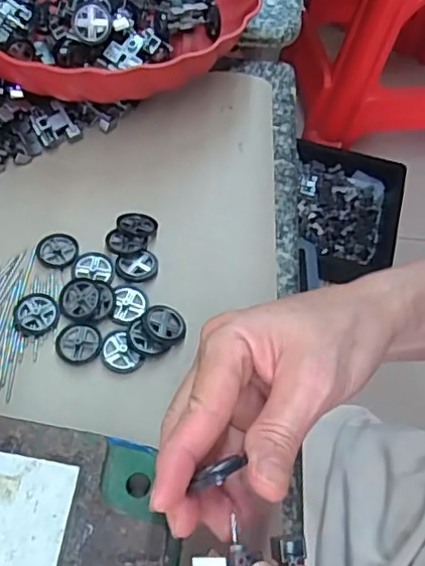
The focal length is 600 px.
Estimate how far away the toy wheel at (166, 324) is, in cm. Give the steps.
Edge pixels: (146, 310), (183, 340)
Physical size ≈ 2.9 cm
Size in the image = √((183 - 146)² + (340 - 310)²) = 48 px
Distance from the camera = focal length · physical size / size in the image = 600 · 2.9 / 48 = 36.2 cm
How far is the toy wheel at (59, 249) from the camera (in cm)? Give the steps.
Edge pixels: (34, 252), (79, 252)
Physical size ≈ 2.9 cm
Size in the image = 79 - 34 = 45 px
Distance from the camera = focal length · physical size / size in the image = 600 · 2.9 / 45 = 38.7 cm
